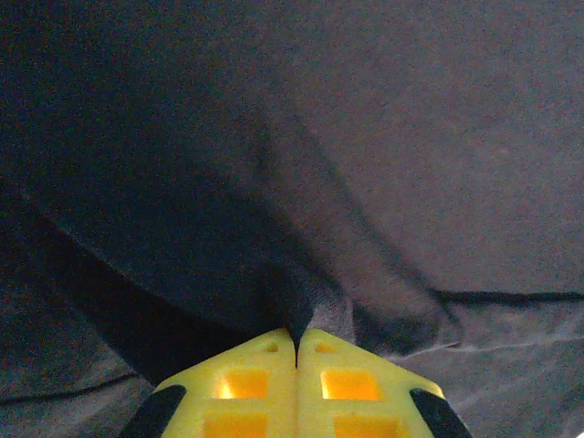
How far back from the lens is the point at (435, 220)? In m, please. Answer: Roughly 0.181 m.
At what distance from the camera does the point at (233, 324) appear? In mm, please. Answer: I'd say 117 mm.
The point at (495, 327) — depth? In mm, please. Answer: Its depth is about 213 mm.
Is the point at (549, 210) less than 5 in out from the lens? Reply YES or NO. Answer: NO
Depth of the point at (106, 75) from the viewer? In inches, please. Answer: Somewhere near 3.9 in.
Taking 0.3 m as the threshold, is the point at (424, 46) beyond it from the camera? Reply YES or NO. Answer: NO
